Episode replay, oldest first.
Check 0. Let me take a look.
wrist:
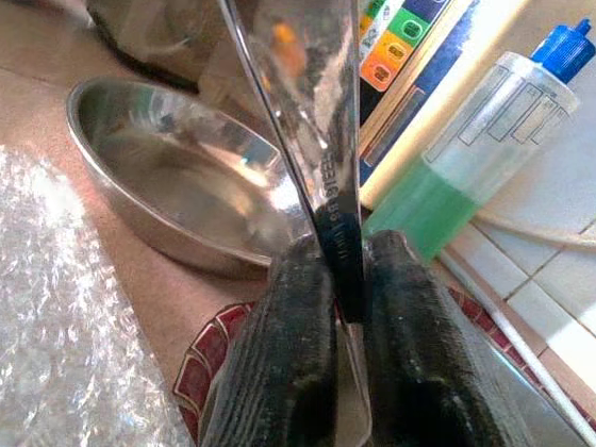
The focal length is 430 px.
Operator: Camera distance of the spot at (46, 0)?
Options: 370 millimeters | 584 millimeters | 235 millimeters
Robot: 370 millimeters
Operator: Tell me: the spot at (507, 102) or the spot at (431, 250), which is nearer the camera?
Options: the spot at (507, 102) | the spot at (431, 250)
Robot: the spot at (507, 102)
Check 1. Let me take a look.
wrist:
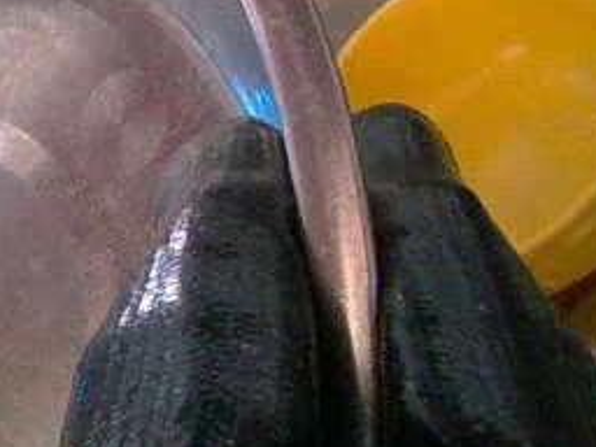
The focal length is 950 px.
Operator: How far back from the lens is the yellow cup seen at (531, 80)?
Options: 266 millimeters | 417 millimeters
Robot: 266 millimeters
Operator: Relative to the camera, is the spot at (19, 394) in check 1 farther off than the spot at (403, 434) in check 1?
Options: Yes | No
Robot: Yes
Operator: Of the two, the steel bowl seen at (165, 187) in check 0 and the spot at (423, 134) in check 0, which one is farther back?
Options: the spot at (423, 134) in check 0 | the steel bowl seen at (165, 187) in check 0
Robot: the spot at (423, 134) in check 0
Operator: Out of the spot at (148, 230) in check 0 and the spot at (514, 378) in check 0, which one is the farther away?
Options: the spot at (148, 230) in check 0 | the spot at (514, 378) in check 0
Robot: the spot at (514, 378) in check 0
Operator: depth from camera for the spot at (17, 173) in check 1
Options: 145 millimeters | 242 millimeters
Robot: 145 millimeters
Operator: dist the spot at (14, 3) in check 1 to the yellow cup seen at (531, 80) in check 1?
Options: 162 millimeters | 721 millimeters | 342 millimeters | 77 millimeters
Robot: 162 millimeters
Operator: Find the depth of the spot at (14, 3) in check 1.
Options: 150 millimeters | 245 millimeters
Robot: 150 millimeters
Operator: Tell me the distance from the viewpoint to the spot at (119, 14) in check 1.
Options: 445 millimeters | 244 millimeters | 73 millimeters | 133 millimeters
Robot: 133 millimeters
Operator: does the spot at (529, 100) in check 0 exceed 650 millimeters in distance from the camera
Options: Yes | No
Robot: No
